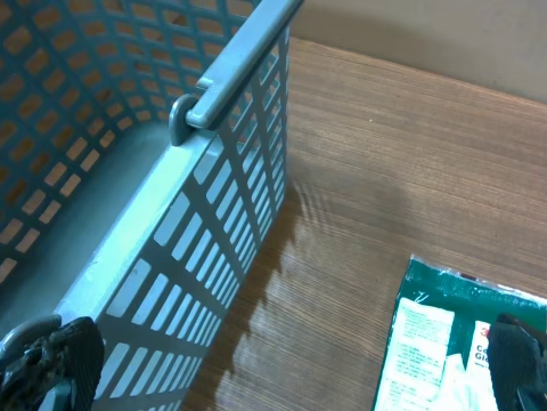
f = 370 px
[request] What is the current distance between the fingertips and the green packet at pixel (x=435, y=372)? Roughly is fine.
[reply] 29cm away.
[request] Which way is the basket at pixel (x=108, y=114) from the gripper, left or right?
[reply] Looks like left.
[request] What distance is the basket at pixel (x=108, y=114) from the camera at? Roughly is fine.
[reply] Roughly 44cm from the viewpoint.
